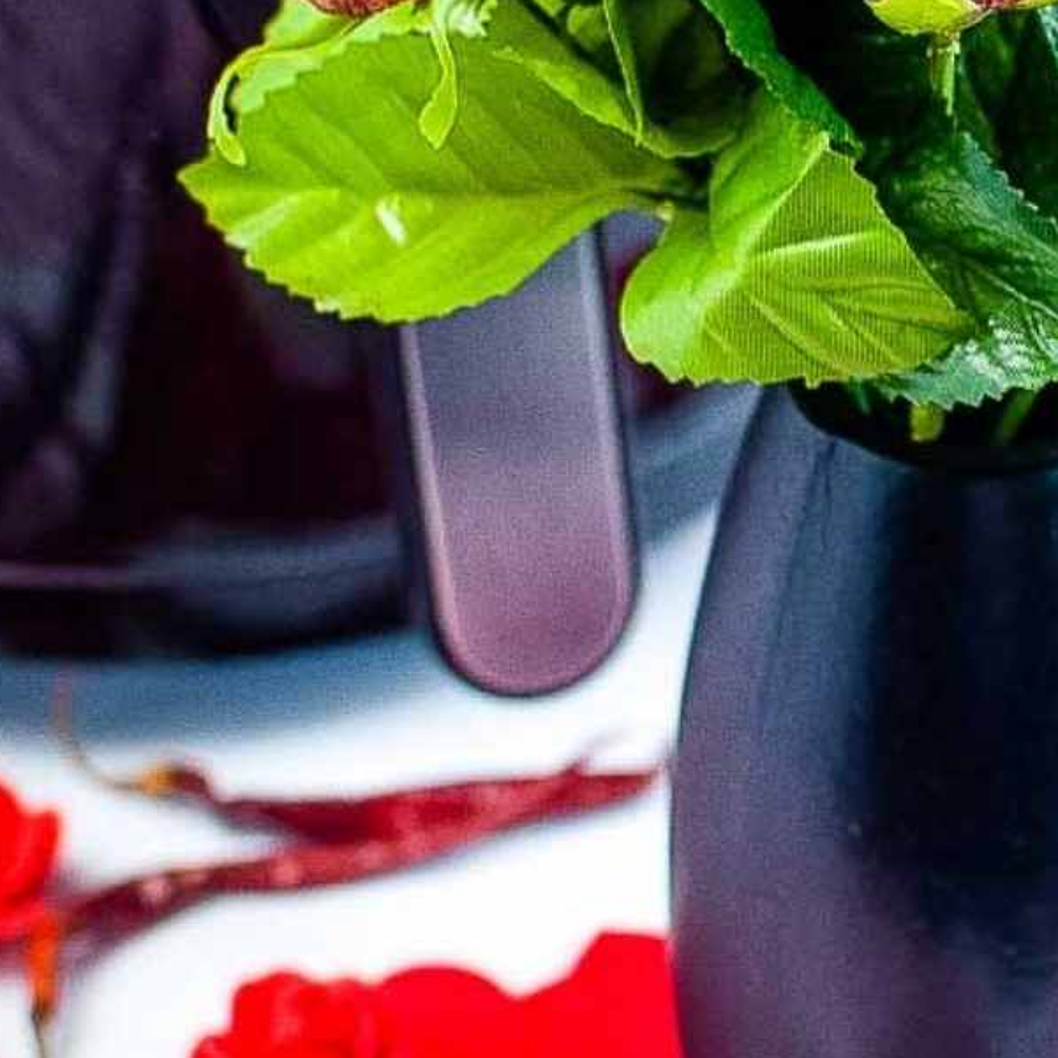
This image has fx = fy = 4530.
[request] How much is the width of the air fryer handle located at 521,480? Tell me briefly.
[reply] About 3.6 centimetres across.
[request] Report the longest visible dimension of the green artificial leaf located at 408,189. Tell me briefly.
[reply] It comes to about 6.5 centimetres.
